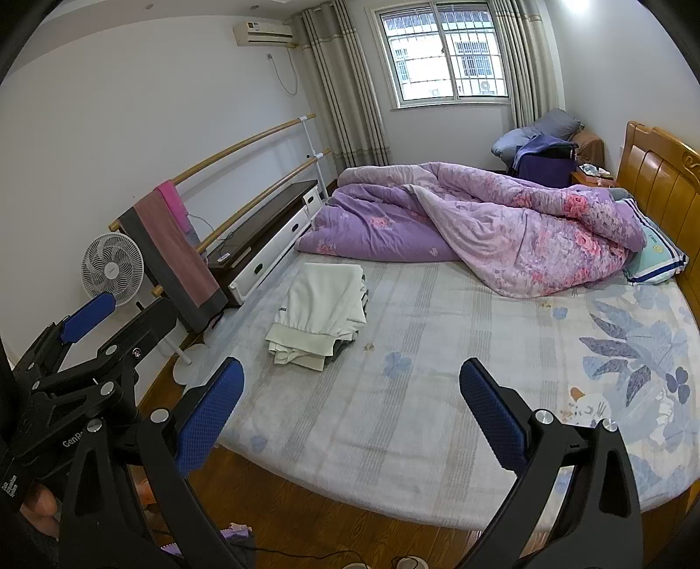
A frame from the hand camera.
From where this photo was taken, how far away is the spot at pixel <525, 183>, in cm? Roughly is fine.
110 cm from the camera.
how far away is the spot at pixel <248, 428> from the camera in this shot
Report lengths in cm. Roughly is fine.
I'd say 69 cm.
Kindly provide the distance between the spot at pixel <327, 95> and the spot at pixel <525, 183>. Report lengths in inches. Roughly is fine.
That's roughly 111 in.
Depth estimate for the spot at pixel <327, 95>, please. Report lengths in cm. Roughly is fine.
About 282 cm.
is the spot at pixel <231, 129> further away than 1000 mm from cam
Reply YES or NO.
YES
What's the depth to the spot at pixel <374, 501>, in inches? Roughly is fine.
That's 19 in.
